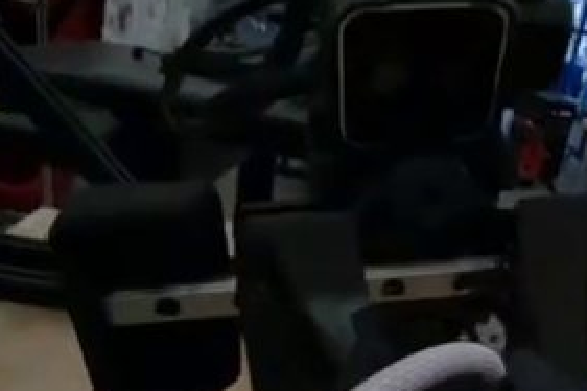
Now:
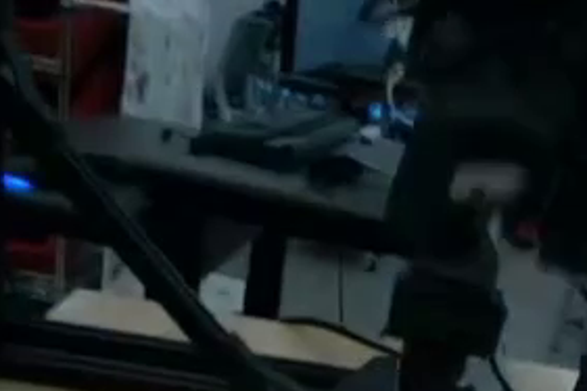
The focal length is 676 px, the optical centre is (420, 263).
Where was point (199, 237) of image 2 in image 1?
[174, 160]
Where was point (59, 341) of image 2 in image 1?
[11, 256]
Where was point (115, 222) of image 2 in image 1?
[60, 122]
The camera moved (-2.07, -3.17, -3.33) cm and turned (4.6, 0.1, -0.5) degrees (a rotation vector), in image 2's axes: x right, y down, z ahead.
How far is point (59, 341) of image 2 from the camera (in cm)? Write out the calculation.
Same point in image 1: (11, 256)
Lens distortion: small
Without the rotation = (11, 256) rotated by (-4.6, -0.1, 0.5) degrees = (8, 307)
Shift in x = 8 - 59 = -51 px
Pixels from centre = 8 - 420 = -412 px
Depth = (focal length * move right - pixels from centre * move ahead) / shift = (676 * (-2.07) - (-412) * (-3.33)) / (-51) = (-1399.32 - 1371.96) / (-51) = -2771.28 / (-51) = 54.3 cm
